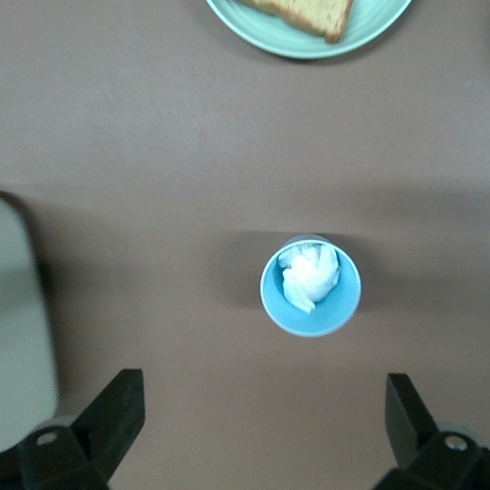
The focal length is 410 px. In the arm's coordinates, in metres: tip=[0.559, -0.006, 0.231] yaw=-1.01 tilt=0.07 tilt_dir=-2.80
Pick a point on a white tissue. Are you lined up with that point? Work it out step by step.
White tissue: at (310, 264)
Where the gripper would land: (283, 276)
Offset right in the image ≈ 0.024 m
Offset up in the image ≈ 0.011 m
Image right, in the arm's axes = (cos(yaw), sin(yaw)) = (cos(-1.01), sin(-1.01)) = (0.532, -0.847)
Image up, in the arm's axes = (-sin(yaw), cos(yaw)) = (0.847, 0.532)
Move = offset right × image right + offset up × image up = 0.024 × (0.532, -0.847) + 0.011 × (0.847, 0.532) = (0.022, -0.014) m
Goal = tip + move = (0.559, -0.006) + (0.022, -0.014) = (0.581, -0.020) m
Length of the move = √(0.022² + (-0.014)²) = 0.026 m
Lined up (within 0.02 m)? 0.026 ≥ 0.02, so no
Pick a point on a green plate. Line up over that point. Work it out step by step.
Green plate: at (381, 0)
Where the gripper would land: (283, 276)
Offset right in the image ≈ 0.086 m
Offset up in the image ≈ 0.229 m
Image right, in the arm's axes = (cos(yaw), sin(yaw)) = (cos(-1.01), sin(-1.01)) = (0.532, -0.847)
Image up, in the arm's axes = (-sin(yaw), cos(yaw)) = (0.847, 0.532)
Move = offset right × image right + offset up × image up = 0.086 × (0.532, -0.847) + 0.229 × (0.847, 0.532) = (0.240, 0.049) m
Goal = tip + move = (0.559, -0.006) + (0.240, 0.049) = (0.799, 0.043) m
Length of the move = √(0.240² + 0.049²) = 0.245 m
Lined up to begin with (within 0.02 m)? 0.245 ≥ 0.02, so no
